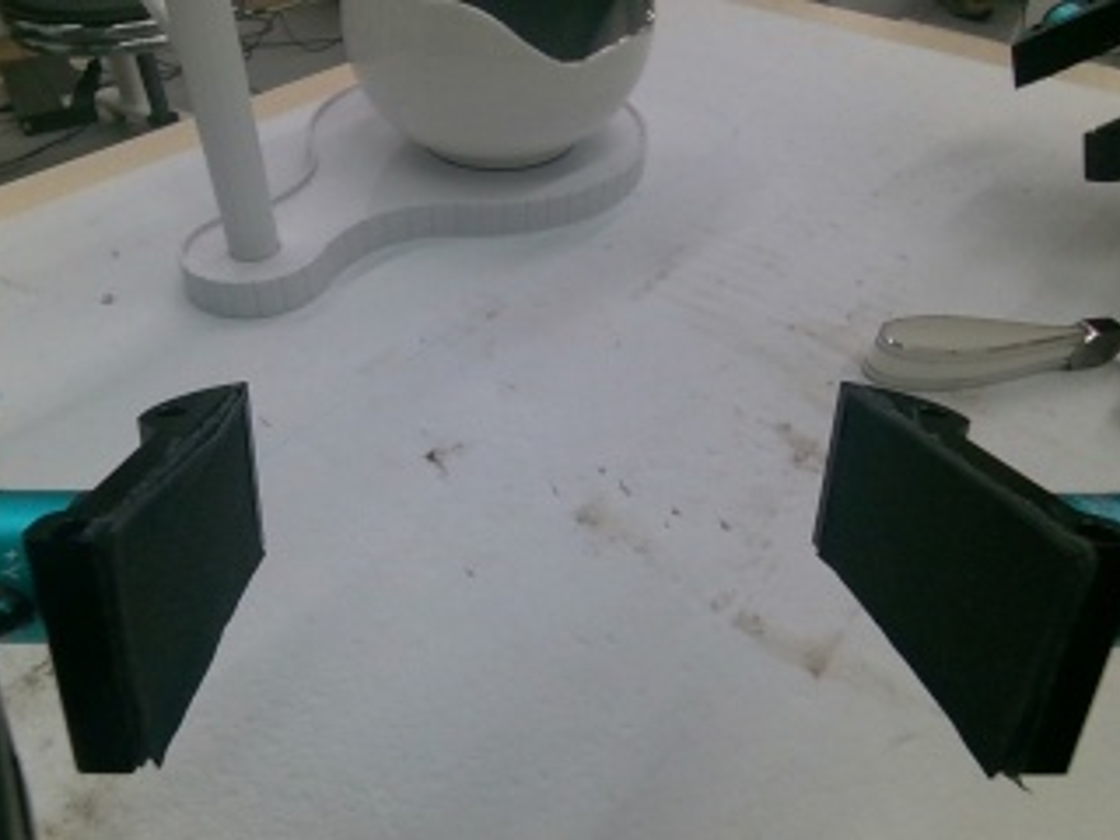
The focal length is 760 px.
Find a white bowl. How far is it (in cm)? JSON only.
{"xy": [495, 103], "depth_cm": 30.3}
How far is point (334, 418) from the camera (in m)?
0.25
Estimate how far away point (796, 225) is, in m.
0.34
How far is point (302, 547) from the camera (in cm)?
21.5
